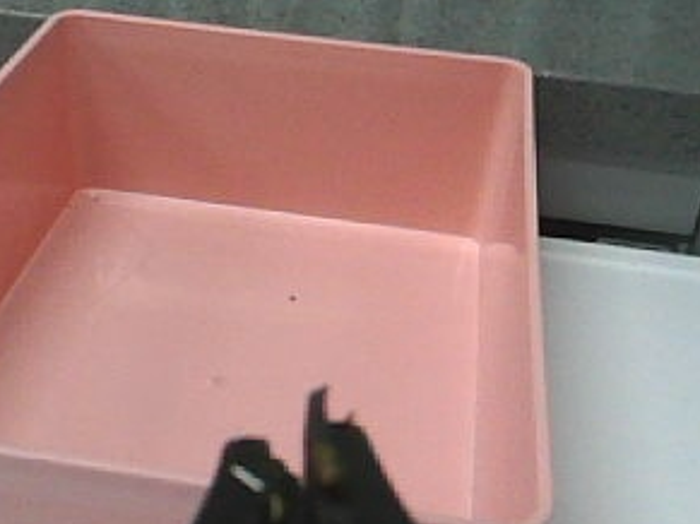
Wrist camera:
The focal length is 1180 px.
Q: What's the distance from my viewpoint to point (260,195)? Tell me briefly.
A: Seen from the camera, point (260,195) lies at a depth of 617 mm.
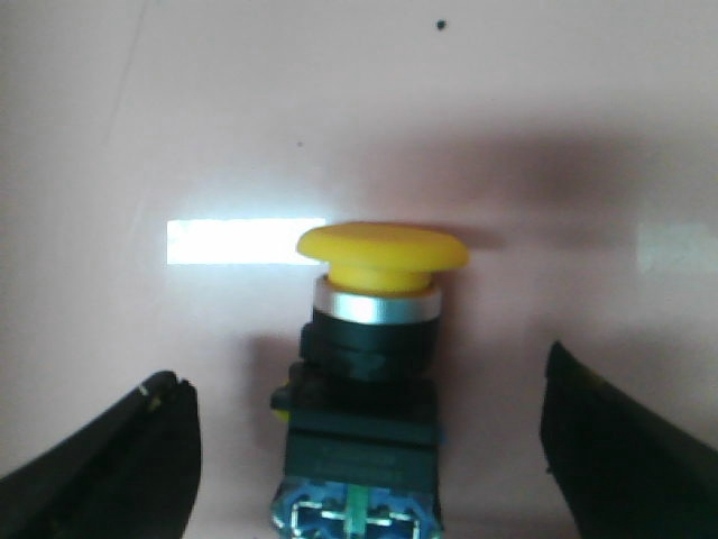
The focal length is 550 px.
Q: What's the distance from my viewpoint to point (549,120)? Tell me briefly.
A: Seen from the camera, point (549,120) lies at a depth of 141 mm.
